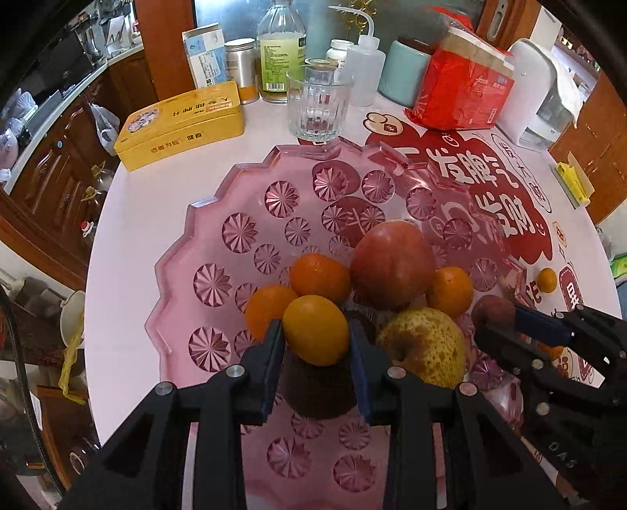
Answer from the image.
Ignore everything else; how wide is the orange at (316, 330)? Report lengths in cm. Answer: about 3.1 cm
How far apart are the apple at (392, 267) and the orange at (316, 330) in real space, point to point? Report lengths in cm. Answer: about 7.1 cm
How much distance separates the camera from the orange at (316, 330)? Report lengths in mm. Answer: about 106 mm
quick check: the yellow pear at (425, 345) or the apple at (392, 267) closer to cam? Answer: the yellow pear
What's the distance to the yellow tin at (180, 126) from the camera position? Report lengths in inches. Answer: about 9.1 in
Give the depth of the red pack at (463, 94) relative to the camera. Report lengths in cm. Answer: about 25.8 cm
